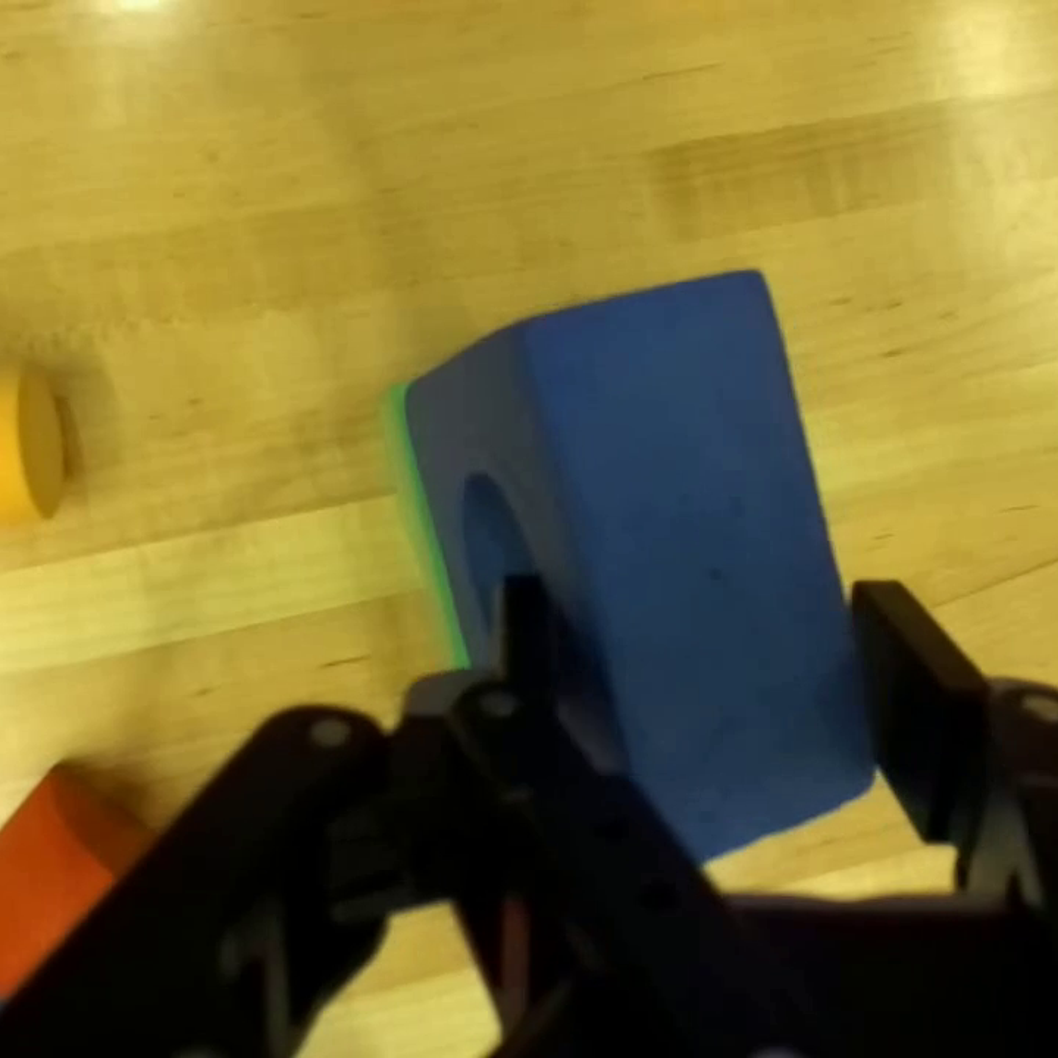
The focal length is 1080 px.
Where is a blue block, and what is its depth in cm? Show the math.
Position in the image: (612, 465)
Edges: (574, 307), (707, 857)
Size in the image = sqrt((707 - 574)^2 + (857 - 307)^2) = 566 px
Real size: about 7.9 cm
Depth = focal length * real size / size in the image = 1080 * 7.9 / 566 = 15.1 cm
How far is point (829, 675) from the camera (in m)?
0.16
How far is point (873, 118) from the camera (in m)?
0.30
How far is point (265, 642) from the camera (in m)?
0.28
